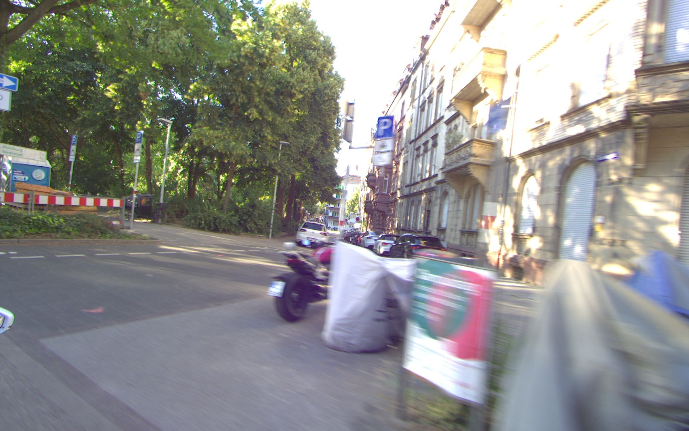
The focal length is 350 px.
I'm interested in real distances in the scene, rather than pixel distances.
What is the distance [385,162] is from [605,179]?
6529 millimetres

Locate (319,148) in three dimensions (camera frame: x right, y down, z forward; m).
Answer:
(-2.27, -6.41, 30.68)

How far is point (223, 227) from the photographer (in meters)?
17.0

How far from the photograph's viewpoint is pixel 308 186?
41.6 m

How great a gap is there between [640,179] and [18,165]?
64.2 ft

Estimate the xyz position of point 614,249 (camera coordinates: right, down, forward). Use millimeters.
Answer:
(6583, 567, 8699)

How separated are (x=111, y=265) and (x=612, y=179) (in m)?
11.7

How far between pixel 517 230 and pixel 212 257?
34.7ft

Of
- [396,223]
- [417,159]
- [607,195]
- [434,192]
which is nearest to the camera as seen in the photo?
[607,195]

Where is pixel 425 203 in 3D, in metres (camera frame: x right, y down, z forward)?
(5.62, -1.44, 24.96)

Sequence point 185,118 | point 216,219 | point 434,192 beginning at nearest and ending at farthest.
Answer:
1. point 216,219
2. point 185,118
3. point 434,192

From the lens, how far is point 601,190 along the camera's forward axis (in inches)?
364

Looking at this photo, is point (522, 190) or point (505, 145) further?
point (522, 190)

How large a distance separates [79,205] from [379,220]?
118 ft

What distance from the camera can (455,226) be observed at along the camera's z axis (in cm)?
1873

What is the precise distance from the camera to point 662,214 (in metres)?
8.16

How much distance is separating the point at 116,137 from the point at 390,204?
24.8 m

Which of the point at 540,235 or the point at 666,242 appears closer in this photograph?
the point at 666,242

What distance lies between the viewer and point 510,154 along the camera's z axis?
265 centimetres

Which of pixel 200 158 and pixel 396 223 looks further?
pixel 396 223

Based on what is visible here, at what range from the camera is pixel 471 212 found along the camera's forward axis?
17077 millimetres

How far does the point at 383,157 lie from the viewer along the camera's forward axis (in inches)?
257

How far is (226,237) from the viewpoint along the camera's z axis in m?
15.5
